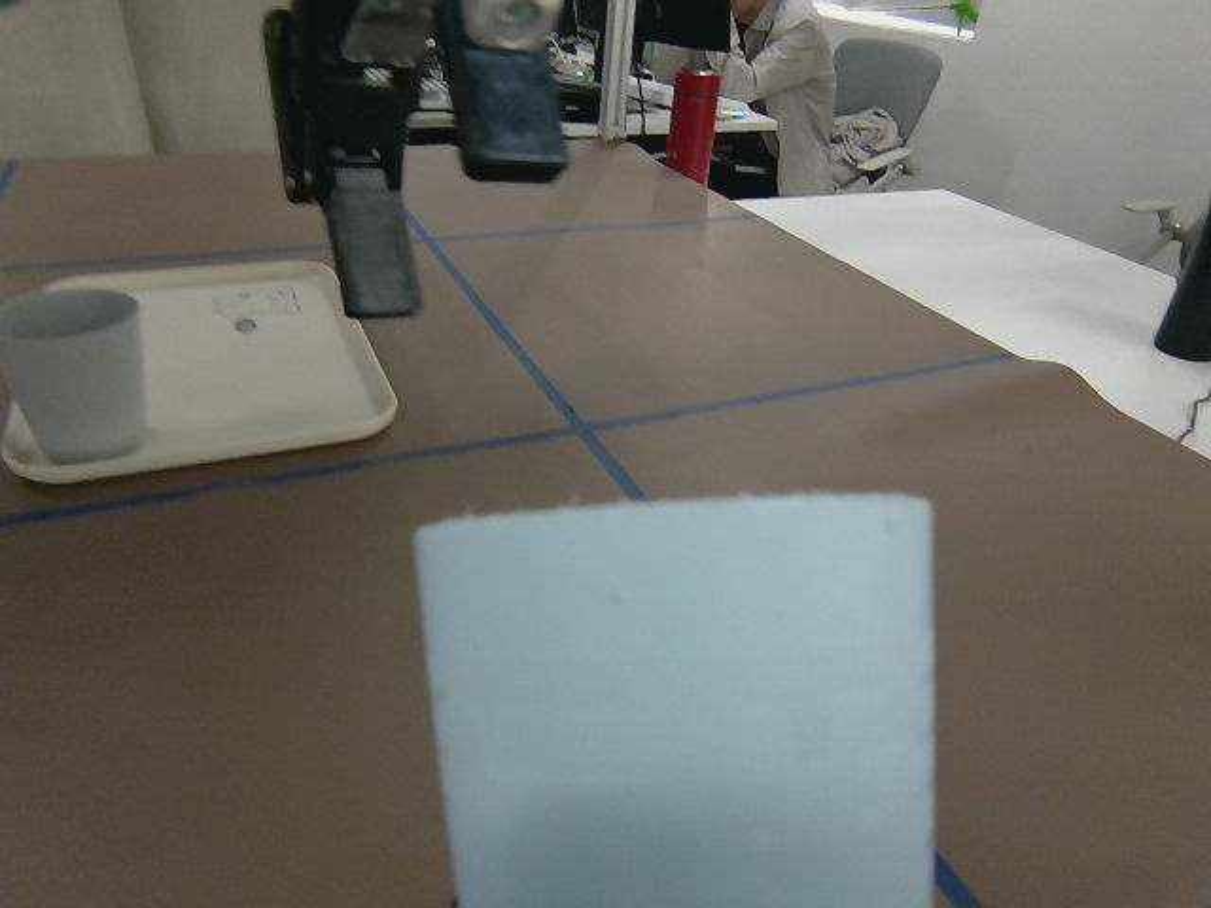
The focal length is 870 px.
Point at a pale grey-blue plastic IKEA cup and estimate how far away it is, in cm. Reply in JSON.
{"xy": [69, 341], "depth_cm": 45.8}
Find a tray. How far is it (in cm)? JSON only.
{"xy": [258, 367], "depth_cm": 62.3}
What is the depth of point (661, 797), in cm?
10.5
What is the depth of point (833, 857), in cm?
11.1
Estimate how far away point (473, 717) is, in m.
0.114
